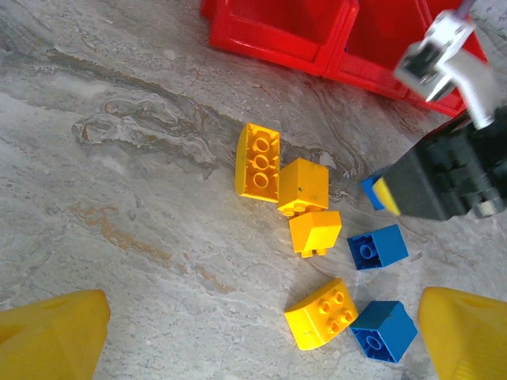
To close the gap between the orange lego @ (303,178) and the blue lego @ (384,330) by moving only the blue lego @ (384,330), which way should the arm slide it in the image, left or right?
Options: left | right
left
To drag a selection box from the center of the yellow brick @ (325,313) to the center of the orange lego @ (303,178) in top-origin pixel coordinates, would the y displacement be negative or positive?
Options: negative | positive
negative
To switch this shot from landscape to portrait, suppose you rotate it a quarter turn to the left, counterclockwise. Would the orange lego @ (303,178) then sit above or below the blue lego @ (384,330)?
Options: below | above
below
